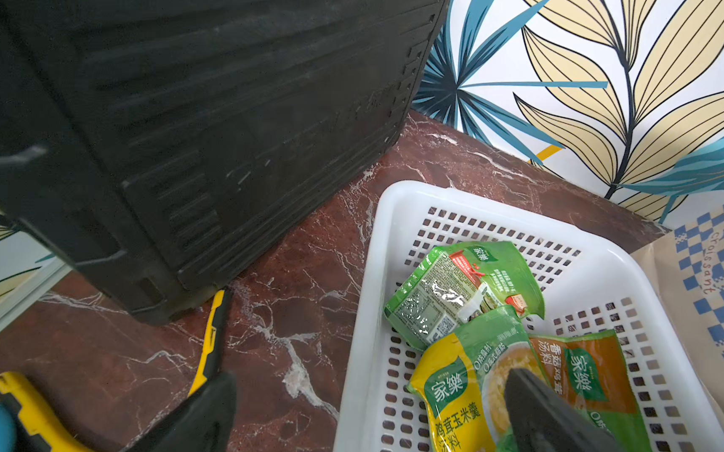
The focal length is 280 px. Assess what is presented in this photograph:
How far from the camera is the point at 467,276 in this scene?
29.5 cm

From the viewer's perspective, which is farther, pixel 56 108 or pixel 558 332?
pixel 558 332

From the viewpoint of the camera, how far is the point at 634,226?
47.5 centimetres

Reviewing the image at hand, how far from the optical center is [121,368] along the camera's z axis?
0.230 m

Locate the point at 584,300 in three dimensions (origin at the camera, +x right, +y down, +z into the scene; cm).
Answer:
(23.5, 7.3, 29.2)

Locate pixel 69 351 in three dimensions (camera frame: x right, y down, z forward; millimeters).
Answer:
(-228, 92, 230)

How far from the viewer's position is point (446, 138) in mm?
495

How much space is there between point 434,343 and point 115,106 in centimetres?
26.9

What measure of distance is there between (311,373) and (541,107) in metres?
0.518

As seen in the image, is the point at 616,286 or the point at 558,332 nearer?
the point at 616,286

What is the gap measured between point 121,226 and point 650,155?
2.281 ft

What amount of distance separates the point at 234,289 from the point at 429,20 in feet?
1.023

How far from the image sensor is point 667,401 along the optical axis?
21.3 centimetres

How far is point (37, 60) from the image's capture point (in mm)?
88

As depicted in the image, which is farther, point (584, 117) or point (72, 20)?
point (584, 117)

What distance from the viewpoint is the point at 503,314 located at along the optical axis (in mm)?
274

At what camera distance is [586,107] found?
1.467 feet

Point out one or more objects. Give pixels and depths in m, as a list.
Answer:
- black case (211, 123): 0.150 m
- orange packet (593, 388): 0.255 m
- white perforated basket (368, 318): 0.183 m
- yellow packet (448, 406): 0.232 m
